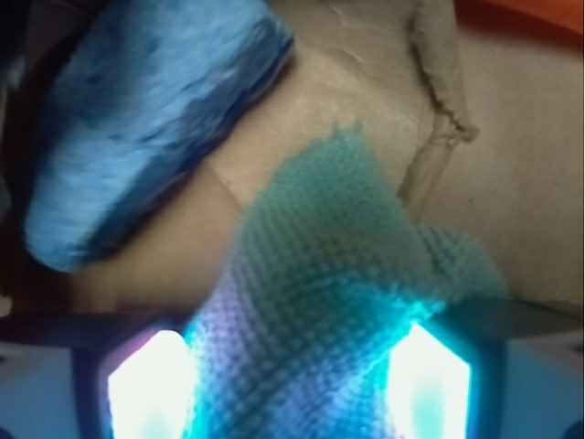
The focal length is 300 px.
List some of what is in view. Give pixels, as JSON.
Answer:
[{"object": "blue cloth", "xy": [138, 120]}, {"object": "teal cloth", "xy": [347, 275]}]

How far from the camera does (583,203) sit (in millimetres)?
74

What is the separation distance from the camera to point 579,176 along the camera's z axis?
0.242 ft
